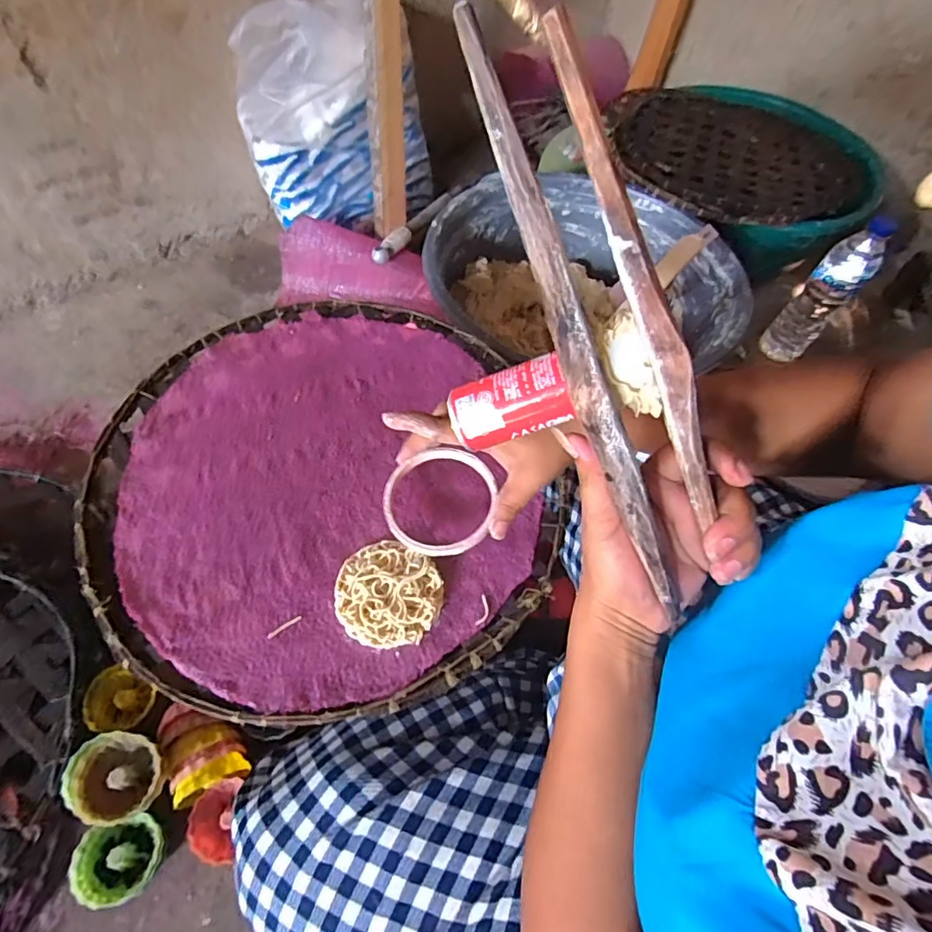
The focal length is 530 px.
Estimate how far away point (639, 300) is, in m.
0.207
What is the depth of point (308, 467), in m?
0.432
